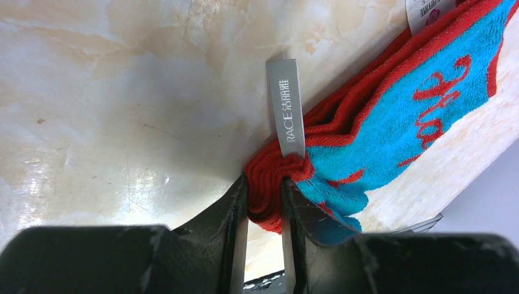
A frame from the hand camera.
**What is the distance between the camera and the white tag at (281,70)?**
0.112 metres

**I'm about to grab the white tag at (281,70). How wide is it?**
0.013 metres

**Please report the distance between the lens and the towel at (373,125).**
0.162 metres

